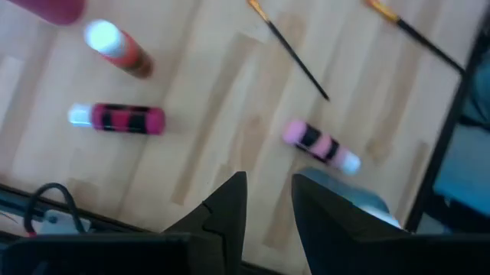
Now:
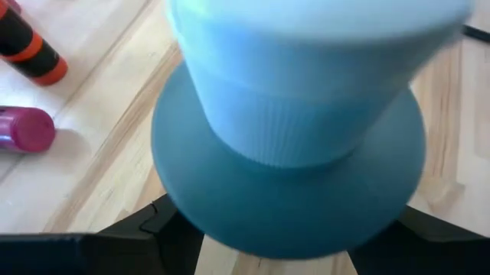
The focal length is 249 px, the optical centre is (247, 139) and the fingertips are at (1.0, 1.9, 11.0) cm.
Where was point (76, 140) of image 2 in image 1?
[180, 120]
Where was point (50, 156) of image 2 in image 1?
[167, 134]
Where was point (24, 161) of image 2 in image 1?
[151, 138]
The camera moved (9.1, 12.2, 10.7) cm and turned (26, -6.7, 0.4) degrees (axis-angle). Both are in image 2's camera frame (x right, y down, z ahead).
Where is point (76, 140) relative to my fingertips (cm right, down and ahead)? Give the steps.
Match in image 1: (180, 120)
Lens distortion: small
With the camera's turn undone = (180, 120) rotated by (-26, 6.7, -0.4) degrees = (208, 237)
Disparity in x = 208 - 76 = 132 px
Pixels from centre = 208 - 247 = -39 px
Depth = (focal length * move right - pixels from centre * move ahead) / disparity = (249 * 9.1 - (-39) * 10.7) / 132 = (2265.9 - (-417.3)) / 132 = 2683.2 / 132 = 20.3 cm
Right of the camera: about -14.1 cm
Down from the camera: about 0.0 cm
From the fingertips = (right, down, depth) - fingertips = (-14.1, 0.0, 20.3) - (1.0, 1.9, 11.0) = (-15.1, -1.9, 9.3) cm
If I closed now, would that point be between the fingertips? no
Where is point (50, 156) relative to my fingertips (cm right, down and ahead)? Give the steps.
Match in image 1: (167, 134)
Lens distortion: small
With the camera's turn undone = (167, 134) rotated by (-26, 6.7, -0.4) degrees = (193, 253)
Disparity in x = 193 - 50 = 143 px
Pixels from centre = 193 - 247 = -54 px
Depth = (focal length * move right - pixels from centre * move ahead) / disparity = (249 * 9.1 - (-54) * 10.7) / 143 = (2265.9 - (-577.8)) / 143 = 2843.7 / 143 = 19.9 cm
Right of the camera: about -15.9 cm
Down from the camera: about 1.3 cm
From the fingertips = (right, down, depth) - fingertips = (-15.9, 1.3, 19.9) - (1.0, 1.9, 11.0) = (-16.9, -0.6, 8.9) cm
If I closed now, would that point be between the fingertips? no
